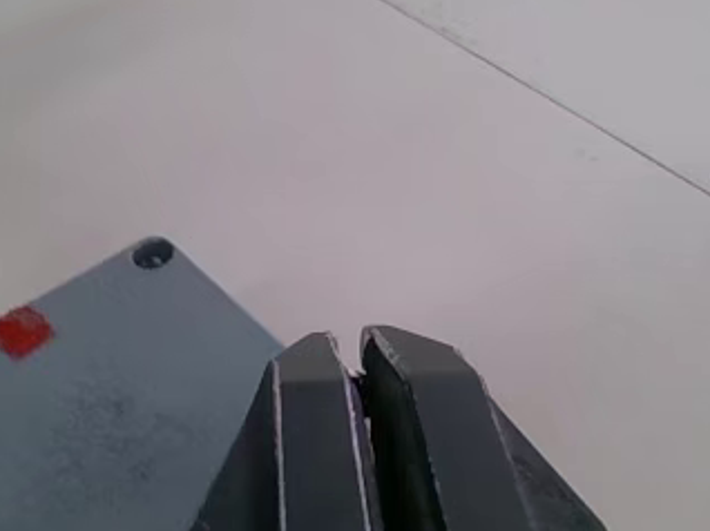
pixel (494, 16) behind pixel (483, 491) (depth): 256 millimetres
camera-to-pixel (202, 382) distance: 134 millimetres
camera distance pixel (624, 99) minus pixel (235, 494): 221 millimetres
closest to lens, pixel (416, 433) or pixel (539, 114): pixel (416, 433)
